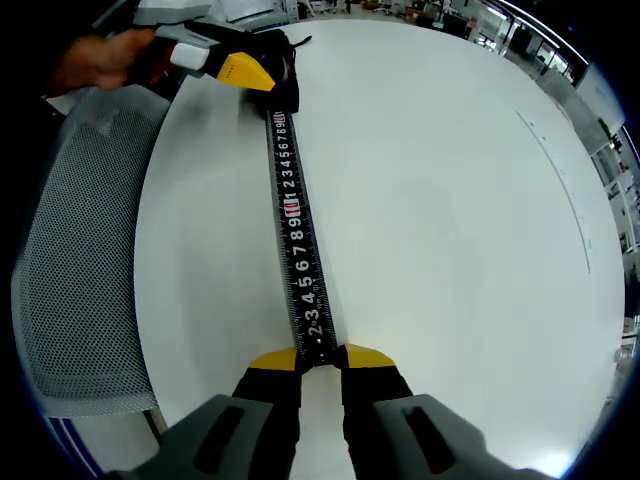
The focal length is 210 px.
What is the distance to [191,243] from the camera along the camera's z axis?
0.485 ft

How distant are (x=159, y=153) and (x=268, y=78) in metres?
0.171

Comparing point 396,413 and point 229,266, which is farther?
point 229,266

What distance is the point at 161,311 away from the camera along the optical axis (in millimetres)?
134

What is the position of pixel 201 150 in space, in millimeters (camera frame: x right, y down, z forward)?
(-125, -99, 175)

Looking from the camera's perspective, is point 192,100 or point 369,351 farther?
point 192,100

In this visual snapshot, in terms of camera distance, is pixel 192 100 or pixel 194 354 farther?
pixel 192 100

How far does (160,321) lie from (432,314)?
0.213 meters

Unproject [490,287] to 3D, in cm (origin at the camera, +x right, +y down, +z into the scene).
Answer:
(13.2, 3.2, 12.6)

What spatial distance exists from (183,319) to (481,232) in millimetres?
249

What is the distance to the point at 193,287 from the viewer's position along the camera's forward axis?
0.138m

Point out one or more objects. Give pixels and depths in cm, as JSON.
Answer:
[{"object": "blade", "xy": [297, 241], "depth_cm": 13.0}]

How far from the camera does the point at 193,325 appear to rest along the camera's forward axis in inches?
5.15

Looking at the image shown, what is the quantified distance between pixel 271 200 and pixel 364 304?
99mm

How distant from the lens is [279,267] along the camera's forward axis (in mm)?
139

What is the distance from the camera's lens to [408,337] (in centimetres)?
12.3

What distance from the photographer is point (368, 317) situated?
128 mm

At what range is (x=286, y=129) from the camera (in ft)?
0.518
